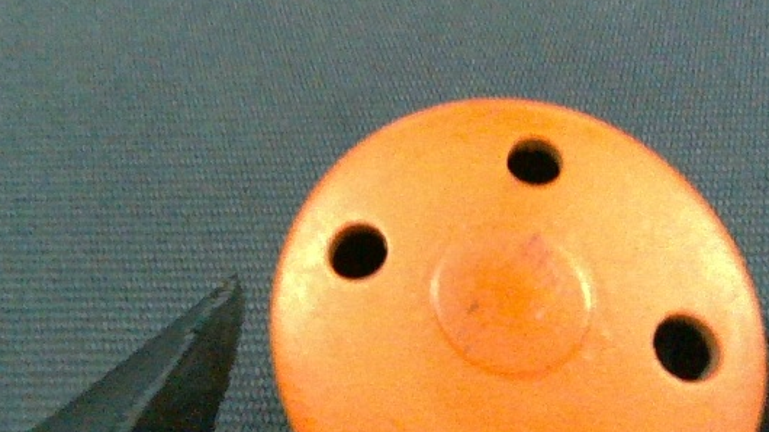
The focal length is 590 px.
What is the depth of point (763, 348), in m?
0.069
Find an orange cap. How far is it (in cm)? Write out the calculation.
Position in the image: (517, 310)
Endpoints: (272, 302), (756, 302)
Size in the image = 756 - 272 = 484 px
Physical size: about 6.0 cm
Distance = focal length * physical size / size in the image = 590 * 6.0 / 484 = 7.3 cm
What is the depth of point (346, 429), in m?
0.069
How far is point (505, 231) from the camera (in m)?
0.069
